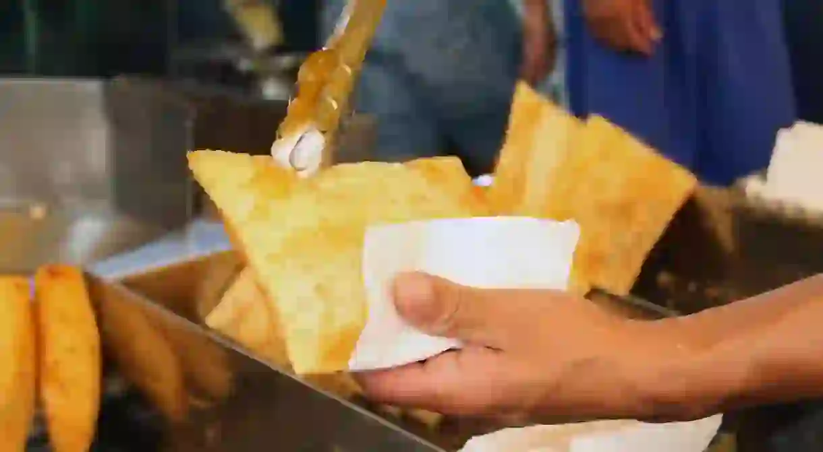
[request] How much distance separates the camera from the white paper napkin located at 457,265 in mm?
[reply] 693
